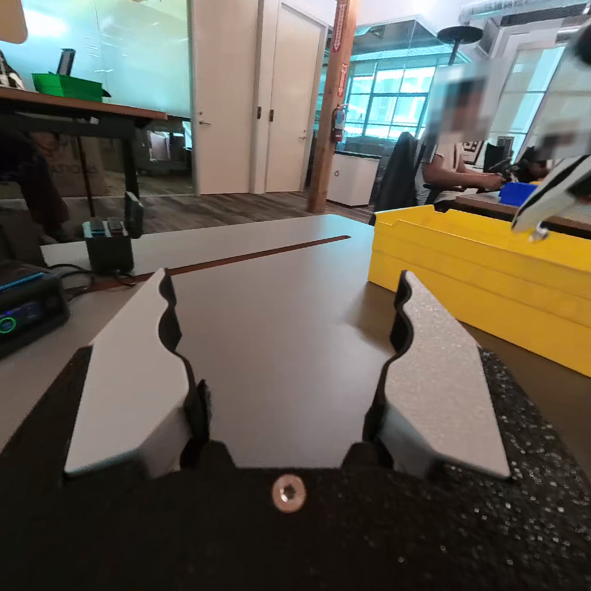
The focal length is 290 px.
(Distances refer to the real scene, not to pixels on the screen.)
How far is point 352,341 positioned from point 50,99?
4.877 ft

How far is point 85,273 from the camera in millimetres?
347

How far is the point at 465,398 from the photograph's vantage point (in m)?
0.072

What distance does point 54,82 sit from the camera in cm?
134.6

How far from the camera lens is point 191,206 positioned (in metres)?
3.387

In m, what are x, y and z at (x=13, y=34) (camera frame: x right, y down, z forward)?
(-0.987, -0.914, 0.959)

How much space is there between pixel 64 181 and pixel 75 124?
2.446m

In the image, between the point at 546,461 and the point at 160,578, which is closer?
the point at 160,578

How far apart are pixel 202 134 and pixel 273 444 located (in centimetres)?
432.4

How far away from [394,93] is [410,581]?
637.0 centimetres

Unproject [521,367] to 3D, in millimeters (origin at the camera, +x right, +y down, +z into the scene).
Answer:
(233, 73, 306)

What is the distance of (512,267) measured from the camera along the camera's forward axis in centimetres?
30.7

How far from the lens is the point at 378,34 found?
4.361 metres

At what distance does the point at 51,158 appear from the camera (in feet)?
9.259

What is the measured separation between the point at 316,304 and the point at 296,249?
0.201 metres

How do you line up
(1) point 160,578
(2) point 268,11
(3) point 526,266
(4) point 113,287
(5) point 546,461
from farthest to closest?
(2) point 268,11 > (4) point 113,287 > (3) point 526,266 > (5) point 546,461 > (1) point 160,578

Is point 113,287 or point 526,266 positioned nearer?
point 526,266

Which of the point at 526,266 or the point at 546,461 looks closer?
the point at 546,461

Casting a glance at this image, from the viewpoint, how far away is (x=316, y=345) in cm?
28.8

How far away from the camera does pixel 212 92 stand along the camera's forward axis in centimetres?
357.5

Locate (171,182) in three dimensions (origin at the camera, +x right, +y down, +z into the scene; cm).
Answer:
(-201.2, -184.0, 455.3)

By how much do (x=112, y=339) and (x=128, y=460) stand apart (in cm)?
4.1

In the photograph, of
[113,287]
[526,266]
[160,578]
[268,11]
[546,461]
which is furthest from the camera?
[268,11]
